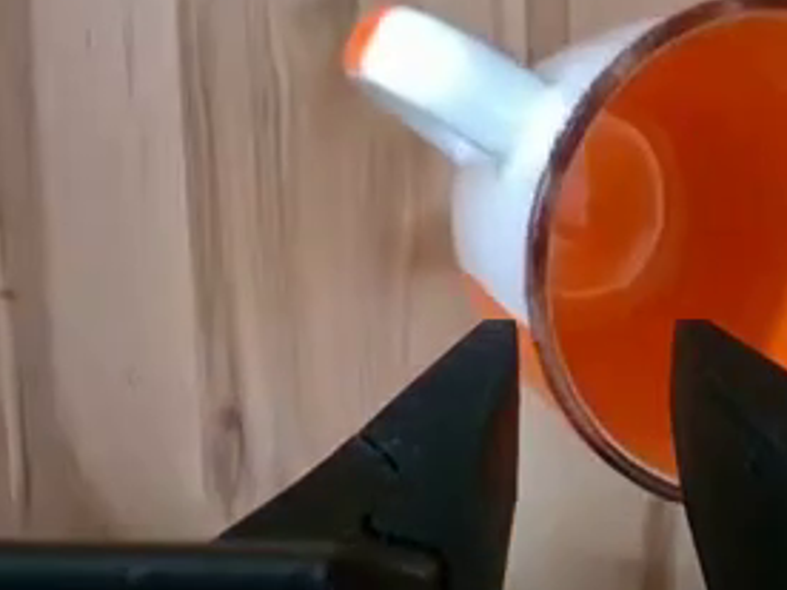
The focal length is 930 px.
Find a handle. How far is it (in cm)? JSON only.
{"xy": [423, 66], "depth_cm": 15.6}
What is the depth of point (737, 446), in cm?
8.3
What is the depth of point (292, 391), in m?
0.237
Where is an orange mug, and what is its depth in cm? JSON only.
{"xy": [640, 169], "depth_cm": 23.8}
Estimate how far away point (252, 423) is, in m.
0.235
